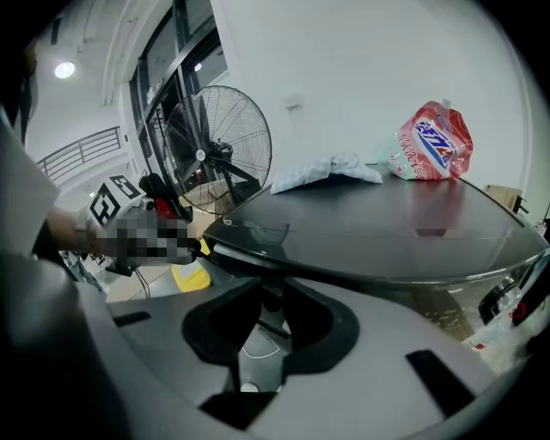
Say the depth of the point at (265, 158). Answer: Approx. 0.648 m.
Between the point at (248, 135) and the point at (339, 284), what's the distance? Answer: Approx. 0.746 m.
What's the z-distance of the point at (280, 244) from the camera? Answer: Approx. 0.150 m.
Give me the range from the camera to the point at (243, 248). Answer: Approx. 0.157 m.
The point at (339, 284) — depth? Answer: Approx. 0.099 m.
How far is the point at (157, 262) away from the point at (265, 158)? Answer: Approx. 0.635 m.
